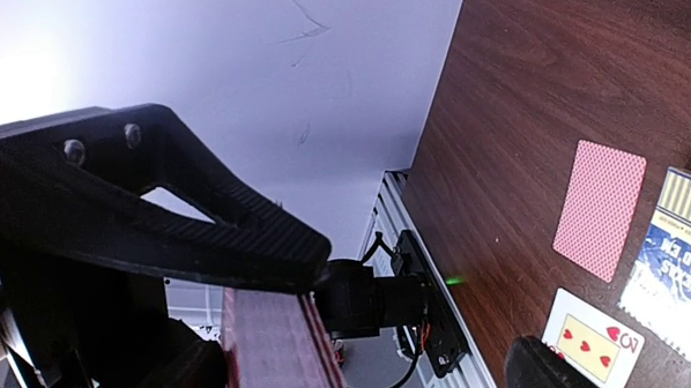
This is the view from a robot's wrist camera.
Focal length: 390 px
(1) How far off are the gripper fingertips from the pink-backed card seen at (607, 174) in centimeters? Leave out the unit.
Solution: 22.5
